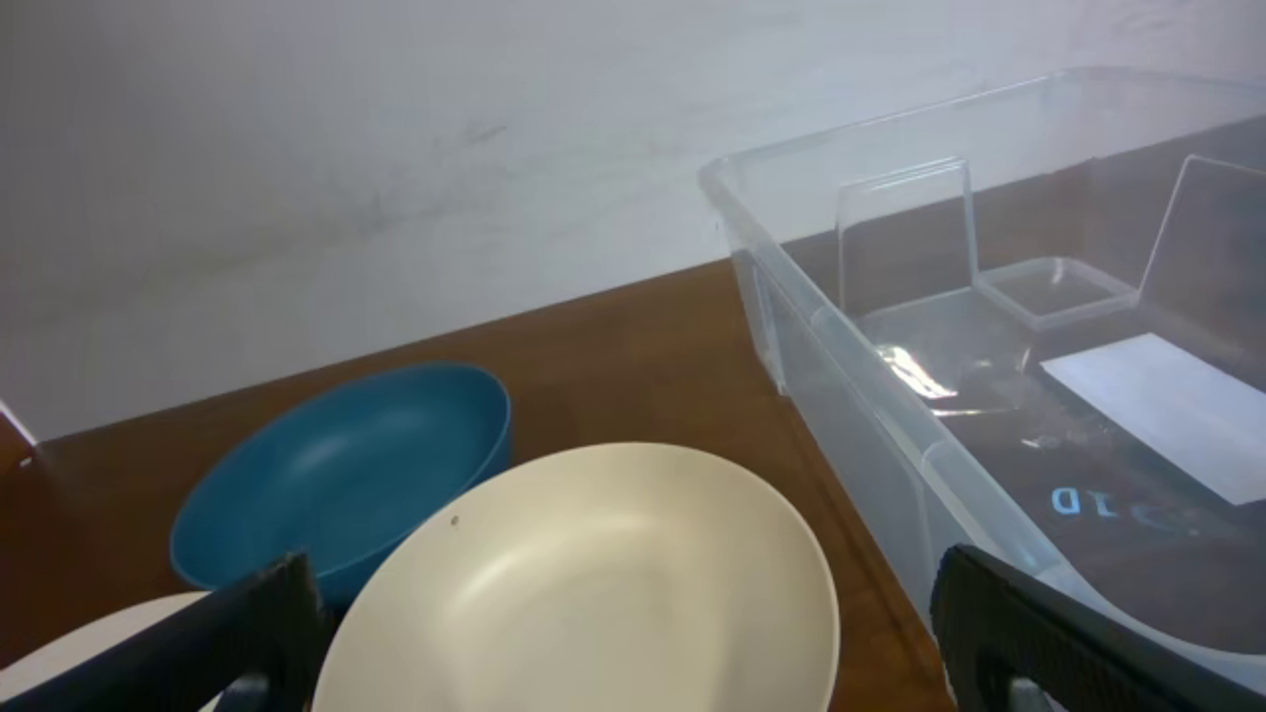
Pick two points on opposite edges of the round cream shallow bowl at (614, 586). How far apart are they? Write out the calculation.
Real span ≈ 19.5 cm
Edges: (372, 577), (829, 577)
Span in pixels = 829 - 372 = 457 px
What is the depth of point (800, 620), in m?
0.244
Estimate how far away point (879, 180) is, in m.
0.434
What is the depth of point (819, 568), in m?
0.240
